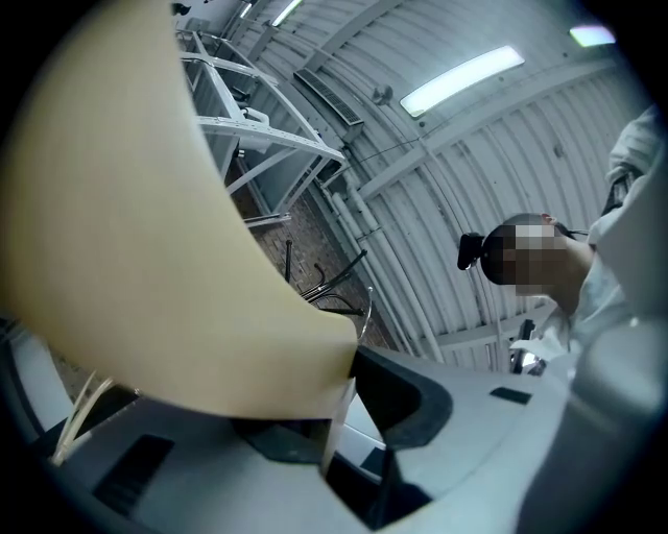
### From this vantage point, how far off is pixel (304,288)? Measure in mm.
About 1139 millimetres

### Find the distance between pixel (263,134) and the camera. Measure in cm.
About 39.6 centimetres

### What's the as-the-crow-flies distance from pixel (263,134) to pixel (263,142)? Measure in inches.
About 11.8 inches

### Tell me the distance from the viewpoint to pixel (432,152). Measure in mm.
About 1042 millimetres

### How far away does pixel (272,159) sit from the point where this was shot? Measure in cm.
About 55.4 centimetres

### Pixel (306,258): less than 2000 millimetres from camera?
Yes

